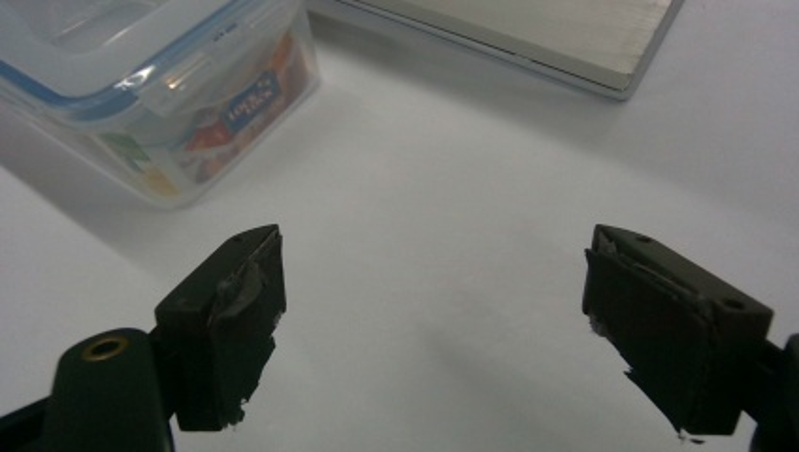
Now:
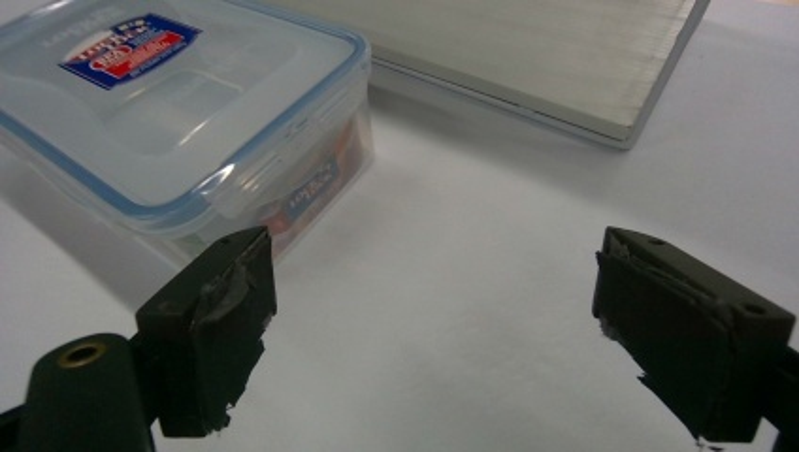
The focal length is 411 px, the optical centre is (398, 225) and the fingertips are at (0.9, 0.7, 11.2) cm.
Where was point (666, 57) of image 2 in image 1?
[667, 4]
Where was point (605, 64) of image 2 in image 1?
[605, 11]
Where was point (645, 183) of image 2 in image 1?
[642, 134]
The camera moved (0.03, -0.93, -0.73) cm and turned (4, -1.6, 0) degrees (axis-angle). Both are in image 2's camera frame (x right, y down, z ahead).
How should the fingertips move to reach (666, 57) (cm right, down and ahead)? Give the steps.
In image 1: (667, 4)
Lens distortion: small
Corrected for the turn = (667, 4) rotated by (-4, 1.6, 0) degrees = (674, 36)
Parallax in y = 36 − 57 = -21 px
Pixels from centre = 36 − 225 = -189 px
Depth = (focal length × move down − pixels from centre × move ahead) / parallax = (411 × (-0.93) − (-189) × (-0.73)) / (-21) = (-382.23 − 137.97) / (-21) = -520.2 / (-21) = 24.8 cm
Right of the camera ≈ 16.3 cm
Down from the camera ≈ -10.3 cm
From the fingertips = (right, down, depth) − fingertips = (16.3, -10.3, 24.8) − (0.9, 0.7, 11.2) = (15.4, -11.0, 13.6) cm
Between the fingers? no
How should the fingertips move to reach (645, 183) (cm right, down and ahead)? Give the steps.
In image 1: (642, 134)
Lens distortion: small
Corrected for the turn = (642, 134) rotated by (-4, 1.6, 0) degrees = (654, 162)
Parallax in y = 162 − 183 = -21 px
Pixels from centre = 162 − 225 = -63 px
Depth = (focal length × move down − pixels from centre × move ahead) / parallax = (411 × (-0.93) − (-63) × (-0.73)) / (-21) = (-382.23 − 45.99) / (-21) = -428.22 / (-21) = 20.4 cm
Right of the camera = (x − centre x) × depth / focal length = (645 − 398) × 20.4 / 411 = 12.3 cm
Down from the camera = (y − centre y) × depth / focal length = (183 − 225) × 20.4 / 411 = -2.1 cm
From the fingertips = (right, down, depth) − fingertips = (12.3, -2.1, 20.4) − (0.9, 0.7, 11.2) = (11.4, -2.8, 9.2) cm
Between the fingers? no
